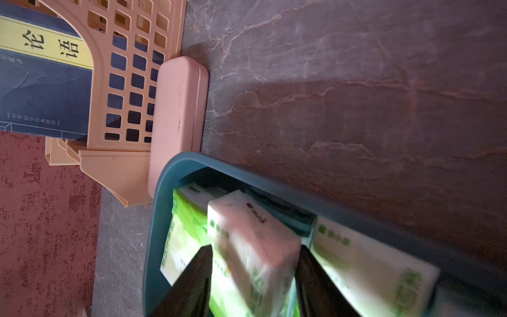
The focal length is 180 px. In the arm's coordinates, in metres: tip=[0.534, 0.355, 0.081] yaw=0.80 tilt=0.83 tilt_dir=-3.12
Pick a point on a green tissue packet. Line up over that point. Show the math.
Green tissue packet: pixel (247, 224)
Going straight down, the gripper lands at: (251, 256)
Error right in the picture: about 0.000 m
Error up in the picture: about 0.016 m
Picture right, in the arm's axes = (cos(yaw), sin(yaw)) = (cos(0.80), sin(0.80)) = (0.697, 0.717)
Picture up, in the arm's axes = (-sin(yaw), cos(yaw)) = (-0.717, 0.697)
Move = error right * picture right + error up * picture up = 0.000 * (0.697, 0.717) + 0.016 * (-0.717, 0.697) = (-0.011, 0.011) m
Target = tip + move = (0.534, 0.355) + (-0.011, 0.011) = (0.523, 0.366) m
Length of the move = sqrt((-0.011)^2 + 0.011^2) = 0.016 m
Lined up already (within 0.02 m)? 0.016 < 0.02, so yes
